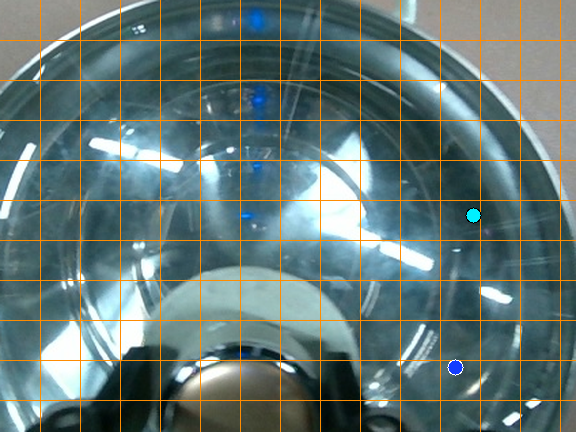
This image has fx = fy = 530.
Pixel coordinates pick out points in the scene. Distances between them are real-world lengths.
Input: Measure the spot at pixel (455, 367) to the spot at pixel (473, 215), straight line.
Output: about 6.4 cm
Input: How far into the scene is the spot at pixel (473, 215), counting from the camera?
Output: about 21.2 cm
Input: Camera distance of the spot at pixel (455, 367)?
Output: about 22.4 cm
